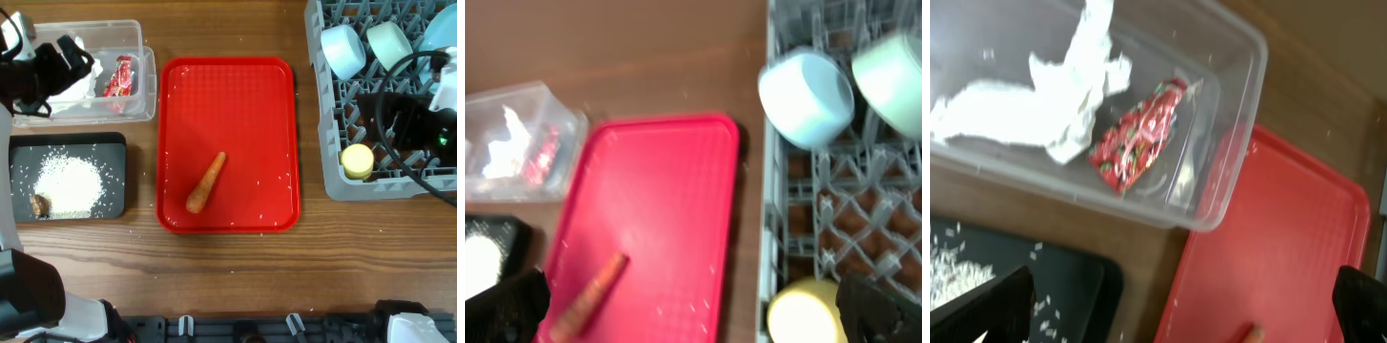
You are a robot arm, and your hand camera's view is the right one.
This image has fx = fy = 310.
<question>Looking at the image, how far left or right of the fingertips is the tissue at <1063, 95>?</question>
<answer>left 3.9 inches</answer>
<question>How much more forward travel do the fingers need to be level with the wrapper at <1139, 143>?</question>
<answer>8.9 inches</answer>
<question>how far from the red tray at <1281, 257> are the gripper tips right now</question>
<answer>14.0 inches</answer>
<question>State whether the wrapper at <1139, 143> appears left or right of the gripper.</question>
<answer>left</answer>
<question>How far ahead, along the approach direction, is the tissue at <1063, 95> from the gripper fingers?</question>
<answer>7.1 inches</answer>
